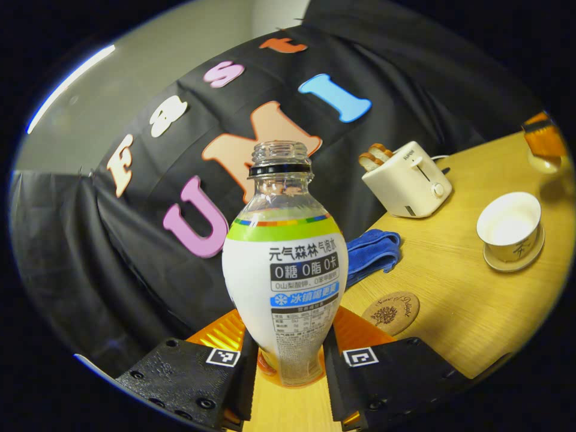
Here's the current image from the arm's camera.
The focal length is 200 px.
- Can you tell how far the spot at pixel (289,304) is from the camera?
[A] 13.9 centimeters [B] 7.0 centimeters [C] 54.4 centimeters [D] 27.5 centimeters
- B
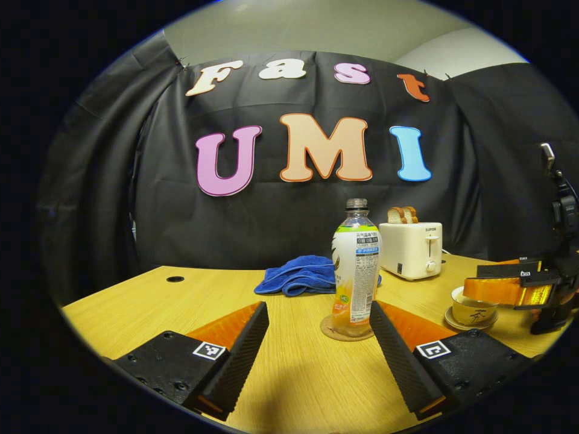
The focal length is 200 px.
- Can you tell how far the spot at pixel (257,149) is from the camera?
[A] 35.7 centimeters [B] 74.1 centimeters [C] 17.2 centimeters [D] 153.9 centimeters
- B
